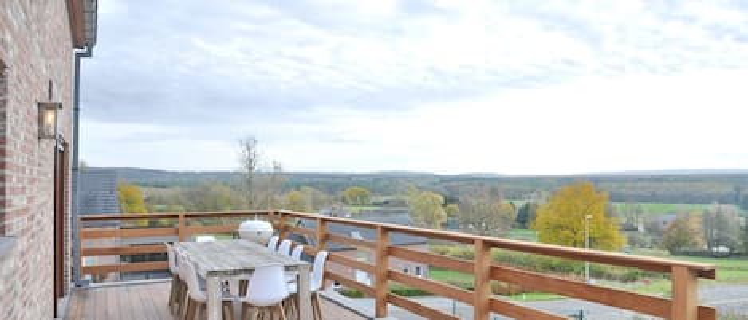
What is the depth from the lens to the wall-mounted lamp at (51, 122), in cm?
359.6
